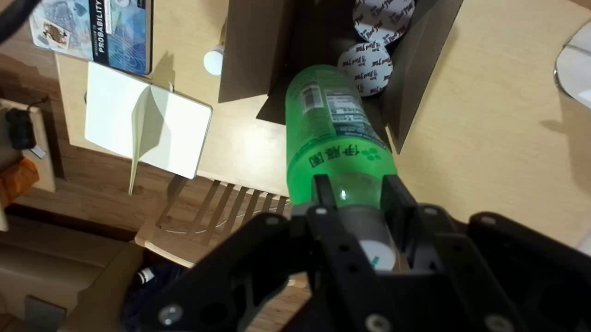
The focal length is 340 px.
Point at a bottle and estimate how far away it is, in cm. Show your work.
Position in the image: (337, 149)
Edges: (287, 168), (395, 166)
Apparent span = sqrt((395 - 287)**2 + (168 - 166)**2) = 108 px
True span ~ 6.3 cm
Distance from the camera = focal length * true span / apparent span = 340 * 6.3 / 108 = 19.8 cm
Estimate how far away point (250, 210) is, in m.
1.084
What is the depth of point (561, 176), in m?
0.756
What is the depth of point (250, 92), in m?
0.507
